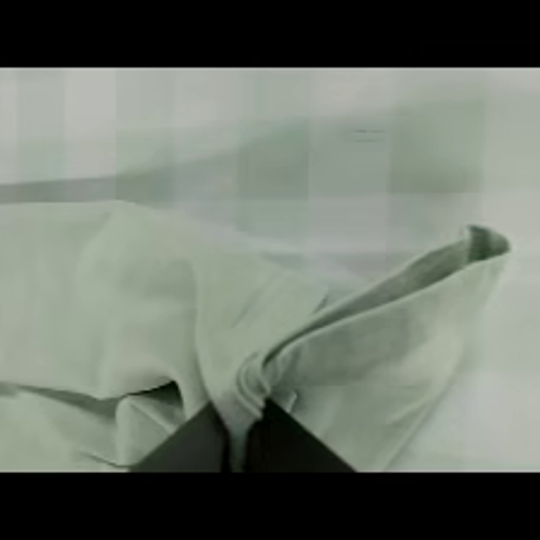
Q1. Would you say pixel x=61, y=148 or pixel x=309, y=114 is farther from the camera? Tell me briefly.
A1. Of pixel x=61, y=148 and pixel x=309, y=114, the more distant from the viewpoint is pixel x=61, y=148.

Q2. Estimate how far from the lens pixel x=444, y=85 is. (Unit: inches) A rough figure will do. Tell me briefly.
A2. From where the picture was taken, pixel x=444, y=85 is about 10 inches away.

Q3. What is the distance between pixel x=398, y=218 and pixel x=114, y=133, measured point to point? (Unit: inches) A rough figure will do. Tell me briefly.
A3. The real-world distance between pixel x=398, y=218 and pixel x=114, y=133 is approximately 7 inches.

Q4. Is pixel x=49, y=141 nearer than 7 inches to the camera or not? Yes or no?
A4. No.

